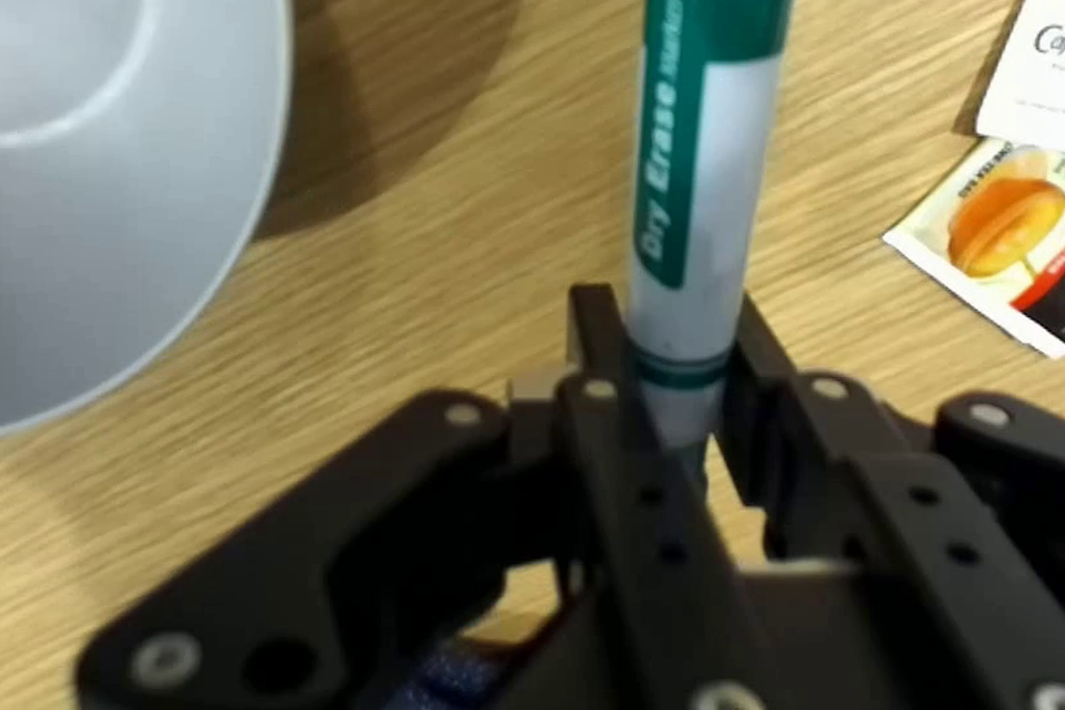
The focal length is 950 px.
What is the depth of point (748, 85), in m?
0.113
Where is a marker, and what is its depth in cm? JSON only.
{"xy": [709, 99], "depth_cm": 11.4}
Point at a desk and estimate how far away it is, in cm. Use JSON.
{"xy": [421, 319], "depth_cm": 25.7}
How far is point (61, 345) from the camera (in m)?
0.196
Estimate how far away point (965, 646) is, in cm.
7.5
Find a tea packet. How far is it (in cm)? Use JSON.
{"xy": [1047, 242], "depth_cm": 24.7}
